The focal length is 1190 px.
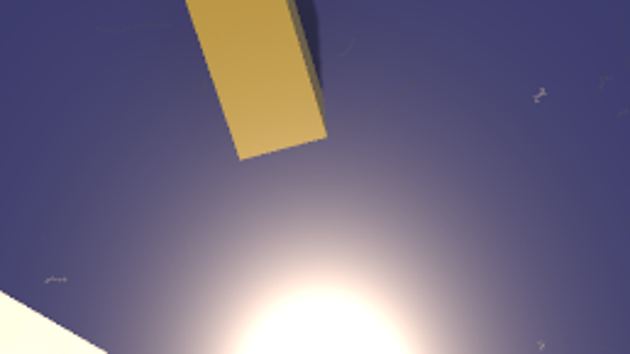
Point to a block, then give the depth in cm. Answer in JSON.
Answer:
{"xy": [255, 47], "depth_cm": 29.4}

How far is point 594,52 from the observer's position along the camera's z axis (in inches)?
12.88

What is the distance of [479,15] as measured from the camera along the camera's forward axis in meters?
0.321

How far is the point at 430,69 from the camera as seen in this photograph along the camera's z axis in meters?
0.328

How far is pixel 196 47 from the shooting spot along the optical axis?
1.056ft
